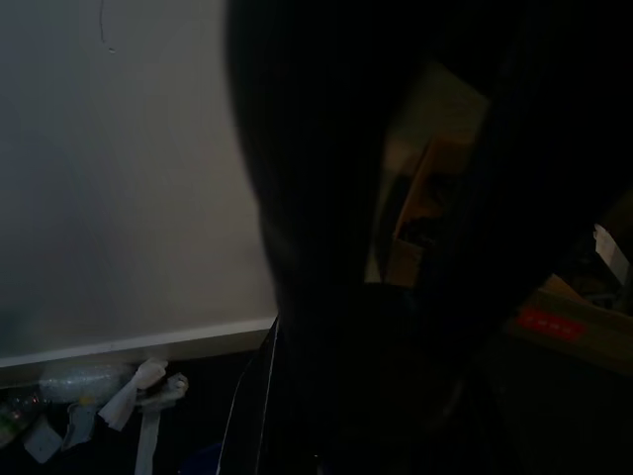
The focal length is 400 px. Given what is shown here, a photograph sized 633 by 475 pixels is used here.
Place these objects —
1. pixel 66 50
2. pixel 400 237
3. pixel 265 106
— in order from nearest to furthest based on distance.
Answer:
pixel 265 106 → pixel 66 50 → pixel 400 237

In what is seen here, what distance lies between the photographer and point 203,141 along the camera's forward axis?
35.4 centimetres

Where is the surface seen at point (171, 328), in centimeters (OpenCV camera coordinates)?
(-23.1, 15.1, 64.4)

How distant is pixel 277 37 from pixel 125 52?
0.272 metres

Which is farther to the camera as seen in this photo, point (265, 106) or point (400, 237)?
point (400, 237)

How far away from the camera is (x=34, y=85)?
29.3 cm

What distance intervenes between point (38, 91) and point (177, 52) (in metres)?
0.111

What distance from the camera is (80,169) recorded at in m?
0.362

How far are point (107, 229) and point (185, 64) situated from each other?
221 millimetres

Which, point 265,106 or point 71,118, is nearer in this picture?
point 265,106

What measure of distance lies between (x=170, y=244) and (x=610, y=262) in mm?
716

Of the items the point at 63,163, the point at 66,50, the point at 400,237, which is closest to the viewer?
the point at 66,50

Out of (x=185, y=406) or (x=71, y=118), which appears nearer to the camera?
(x=71, y=118)

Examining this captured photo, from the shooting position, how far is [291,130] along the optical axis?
0.075 m

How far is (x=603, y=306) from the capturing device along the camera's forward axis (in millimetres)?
684

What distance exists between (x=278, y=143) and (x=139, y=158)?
32.6 centimetres

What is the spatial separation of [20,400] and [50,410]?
5.2 centimetres

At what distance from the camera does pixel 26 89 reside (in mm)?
295

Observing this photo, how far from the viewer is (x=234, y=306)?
0.614m

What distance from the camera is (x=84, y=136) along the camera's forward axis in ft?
1.095

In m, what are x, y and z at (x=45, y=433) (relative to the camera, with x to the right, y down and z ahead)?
(-0.443, 0.329, 0.657)

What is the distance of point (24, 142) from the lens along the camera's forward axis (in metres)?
0.330

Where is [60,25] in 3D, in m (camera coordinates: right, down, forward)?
(-0.169, -0.140, 0.263)
